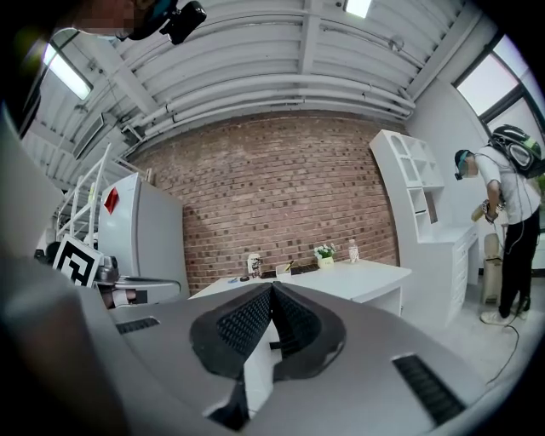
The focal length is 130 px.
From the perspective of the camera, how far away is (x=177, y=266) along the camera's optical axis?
35.48 inches

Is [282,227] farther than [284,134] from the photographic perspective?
No

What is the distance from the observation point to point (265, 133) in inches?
48.72

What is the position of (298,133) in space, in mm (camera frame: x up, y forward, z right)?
(932, 1231, 277)

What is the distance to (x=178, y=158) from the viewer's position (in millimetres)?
1222

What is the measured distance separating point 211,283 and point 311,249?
936 mm

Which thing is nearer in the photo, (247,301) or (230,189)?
(247,301)

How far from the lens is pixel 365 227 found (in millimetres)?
1073

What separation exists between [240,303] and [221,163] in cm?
137.5

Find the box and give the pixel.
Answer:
(281, 270)

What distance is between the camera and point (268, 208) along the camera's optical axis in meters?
1.12

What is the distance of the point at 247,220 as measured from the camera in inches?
43.41

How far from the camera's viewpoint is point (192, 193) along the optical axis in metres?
1.15

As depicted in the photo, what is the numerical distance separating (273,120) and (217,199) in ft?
3.59

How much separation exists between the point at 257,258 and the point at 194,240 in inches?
25.24

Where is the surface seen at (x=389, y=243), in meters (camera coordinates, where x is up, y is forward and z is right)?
(-0.246, 1.043, 1.198)

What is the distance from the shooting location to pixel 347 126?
125.0 centimetres

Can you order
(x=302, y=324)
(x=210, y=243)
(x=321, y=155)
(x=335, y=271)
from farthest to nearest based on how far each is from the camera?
(x=321, y=155)
(x=210, y=243)
(x=335, y=271)
(x=302, y=324)
